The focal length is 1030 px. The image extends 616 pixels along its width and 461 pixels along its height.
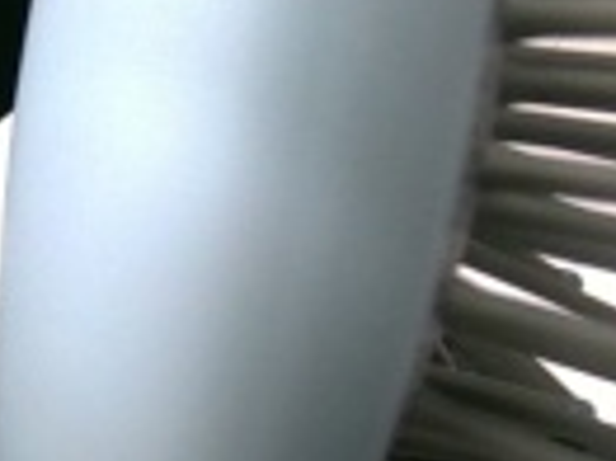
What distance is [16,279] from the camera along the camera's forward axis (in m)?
0.06

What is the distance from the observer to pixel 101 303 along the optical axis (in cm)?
5.3

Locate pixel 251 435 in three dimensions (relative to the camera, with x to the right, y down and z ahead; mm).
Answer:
(-3, 11, 53)

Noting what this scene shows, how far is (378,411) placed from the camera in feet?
0.18

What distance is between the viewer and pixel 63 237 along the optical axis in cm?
5.4

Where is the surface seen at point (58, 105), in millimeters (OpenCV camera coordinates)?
(-13, -7, 53)

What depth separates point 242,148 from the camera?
49mm

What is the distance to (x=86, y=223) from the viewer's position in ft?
0.17

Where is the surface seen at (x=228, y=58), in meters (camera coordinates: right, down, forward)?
(-0.004, -0.008, 0.049)

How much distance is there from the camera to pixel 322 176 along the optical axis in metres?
0.05

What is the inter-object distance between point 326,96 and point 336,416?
0.02m

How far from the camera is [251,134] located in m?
0.05

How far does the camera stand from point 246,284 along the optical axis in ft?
0.17
